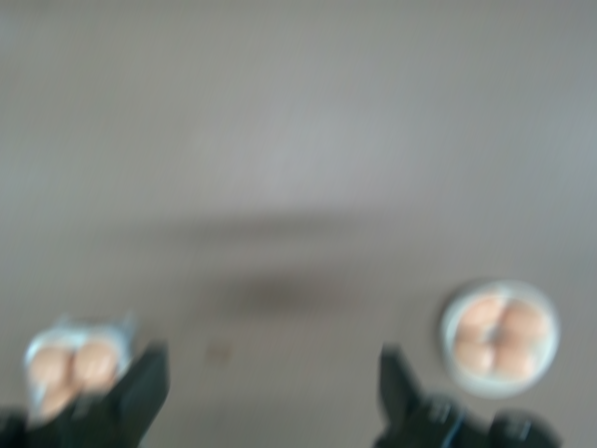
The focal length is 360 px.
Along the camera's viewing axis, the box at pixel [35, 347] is 396 mm out.
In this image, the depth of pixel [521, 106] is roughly 414 mm.
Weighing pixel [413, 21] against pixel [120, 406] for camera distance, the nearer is pixel [120, 406].
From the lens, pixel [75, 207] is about 416 mm away.
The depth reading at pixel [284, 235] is 424 mm.
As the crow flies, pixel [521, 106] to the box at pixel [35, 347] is 614 mm.
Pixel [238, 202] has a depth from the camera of 419 mm.
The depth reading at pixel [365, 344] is 438 mm.
